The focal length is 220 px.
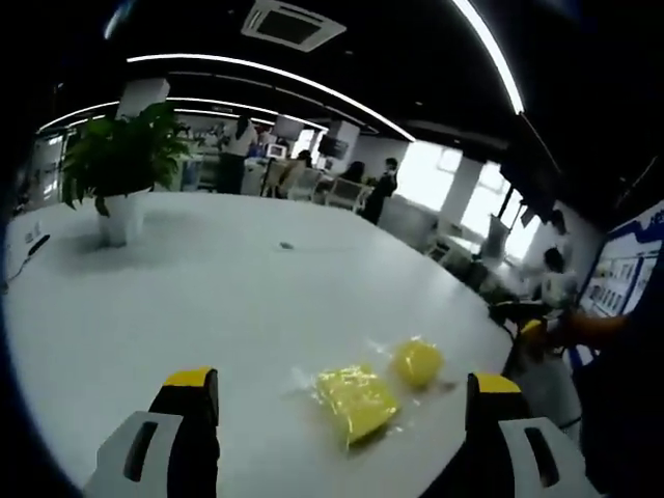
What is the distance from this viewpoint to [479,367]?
14.67 inches

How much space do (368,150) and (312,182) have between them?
4.196 metres

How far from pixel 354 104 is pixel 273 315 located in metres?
4.789

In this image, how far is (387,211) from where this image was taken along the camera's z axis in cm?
161.3

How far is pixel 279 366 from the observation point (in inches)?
10.18

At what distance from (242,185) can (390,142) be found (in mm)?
4698

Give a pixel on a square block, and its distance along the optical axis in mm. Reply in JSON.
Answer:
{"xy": [356, 400], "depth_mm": 206}

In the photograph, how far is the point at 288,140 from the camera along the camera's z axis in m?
3.102

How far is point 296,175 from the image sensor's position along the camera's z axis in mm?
2677

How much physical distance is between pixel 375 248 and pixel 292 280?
0.469 meters

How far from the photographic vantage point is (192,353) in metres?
0.216

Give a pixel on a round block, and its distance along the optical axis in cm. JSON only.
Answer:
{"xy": [417, 362], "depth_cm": 29.2}

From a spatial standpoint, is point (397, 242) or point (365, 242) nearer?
point (365, 242)

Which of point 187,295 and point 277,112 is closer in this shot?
point 187,295

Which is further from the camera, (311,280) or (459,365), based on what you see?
(311,280)

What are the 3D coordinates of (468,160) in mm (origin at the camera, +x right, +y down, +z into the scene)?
(2904, -2505, 4013)

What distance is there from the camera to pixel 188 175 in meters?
2.335

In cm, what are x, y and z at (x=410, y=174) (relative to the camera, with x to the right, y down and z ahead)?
(176.3, -245.1, 517.9)

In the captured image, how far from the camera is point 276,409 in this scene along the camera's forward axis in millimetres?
202
